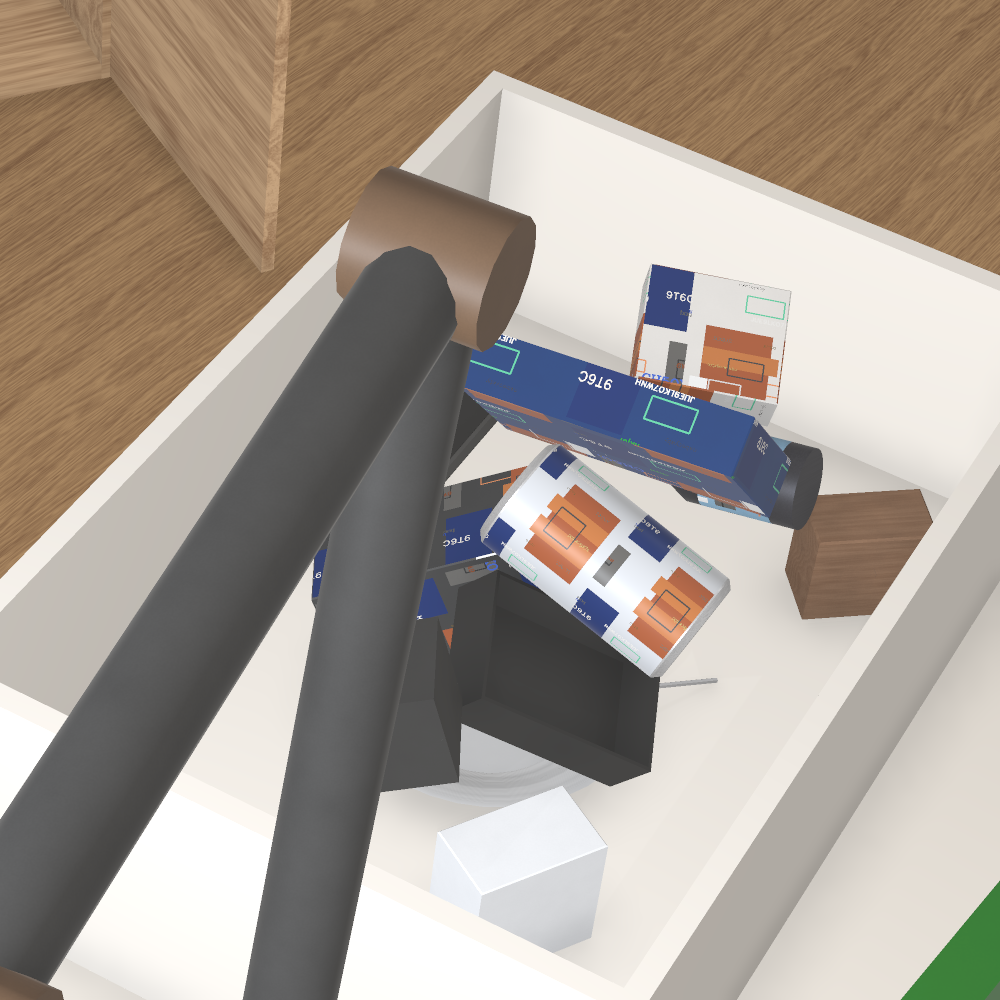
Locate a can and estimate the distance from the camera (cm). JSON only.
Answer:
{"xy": [604, 559], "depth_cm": 169.6}

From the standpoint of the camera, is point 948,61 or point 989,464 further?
point 948,61

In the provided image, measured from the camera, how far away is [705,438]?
1.794 metres

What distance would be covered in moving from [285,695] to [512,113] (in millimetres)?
403

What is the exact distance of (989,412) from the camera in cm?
197.5

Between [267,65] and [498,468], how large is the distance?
3.779ft

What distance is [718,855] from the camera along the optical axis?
1.586m

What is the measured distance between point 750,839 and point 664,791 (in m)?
0.242

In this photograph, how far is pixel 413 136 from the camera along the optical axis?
342.0 cm

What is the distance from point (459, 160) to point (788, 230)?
203mm

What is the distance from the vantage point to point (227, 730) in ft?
6.022

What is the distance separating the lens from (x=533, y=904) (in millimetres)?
1702

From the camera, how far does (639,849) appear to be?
5.915 feet

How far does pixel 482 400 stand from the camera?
1863 millimetres

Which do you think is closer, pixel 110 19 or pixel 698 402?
pixel 698 402

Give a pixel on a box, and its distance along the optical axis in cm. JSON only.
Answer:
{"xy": [712, 339], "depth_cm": 188.4}

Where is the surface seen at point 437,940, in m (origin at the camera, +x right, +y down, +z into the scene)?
(-0.029, 0.207, 1.548)

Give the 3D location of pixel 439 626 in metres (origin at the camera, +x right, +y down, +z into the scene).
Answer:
(-0.031, 0.065, 1.682)

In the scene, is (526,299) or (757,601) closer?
(757,601)
